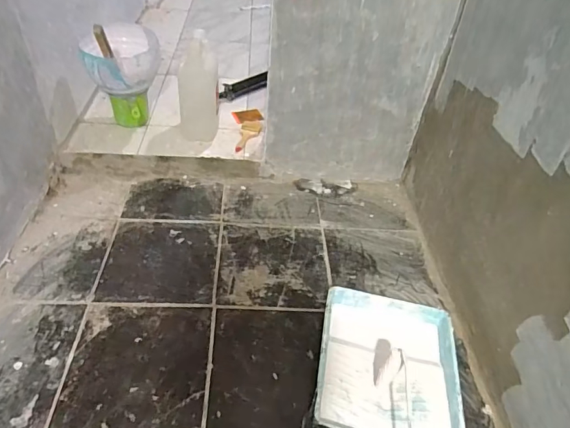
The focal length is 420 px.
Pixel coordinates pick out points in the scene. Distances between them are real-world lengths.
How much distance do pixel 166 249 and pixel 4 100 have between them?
22.12 inches

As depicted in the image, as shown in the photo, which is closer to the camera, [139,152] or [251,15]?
[139,152]

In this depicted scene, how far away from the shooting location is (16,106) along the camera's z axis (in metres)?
1.10

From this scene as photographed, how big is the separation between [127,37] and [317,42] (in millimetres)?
683

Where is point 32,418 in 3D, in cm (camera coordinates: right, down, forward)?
(-49.9, 40.4, 81.5)

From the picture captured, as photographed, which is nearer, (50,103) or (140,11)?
(50,103)

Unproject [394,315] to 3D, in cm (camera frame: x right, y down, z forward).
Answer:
(26.0, 24.3, 103.0)

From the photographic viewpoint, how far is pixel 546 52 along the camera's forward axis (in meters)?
0.80

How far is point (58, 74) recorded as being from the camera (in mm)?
1330

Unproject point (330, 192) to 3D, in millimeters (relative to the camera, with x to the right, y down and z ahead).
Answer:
(152, -73, 1441)

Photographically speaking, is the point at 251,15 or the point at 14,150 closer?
the point at 14,150

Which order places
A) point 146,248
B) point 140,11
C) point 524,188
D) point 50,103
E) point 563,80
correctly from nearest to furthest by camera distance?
point 563,80
point 524,188
point 146,248
point 50,103
point 140,11

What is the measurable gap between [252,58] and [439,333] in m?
1.52

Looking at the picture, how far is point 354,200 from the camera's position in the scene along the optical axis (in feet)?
4.66

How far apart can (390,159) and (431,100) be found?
238mm

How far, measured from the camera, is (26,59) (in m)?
1.15

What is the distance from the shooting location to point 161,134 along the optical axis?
1484 millimetres

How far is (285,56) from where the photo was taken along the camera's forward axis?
1.19 m

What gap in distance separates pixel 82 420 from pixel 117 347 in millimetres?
161

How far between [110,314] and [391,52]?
1.01 metres

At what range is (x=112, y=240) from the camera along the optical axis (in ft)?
3.88

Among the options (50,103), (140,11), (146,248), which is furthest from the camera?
(140,11)

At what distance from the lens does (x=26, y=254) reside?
3.634 feet
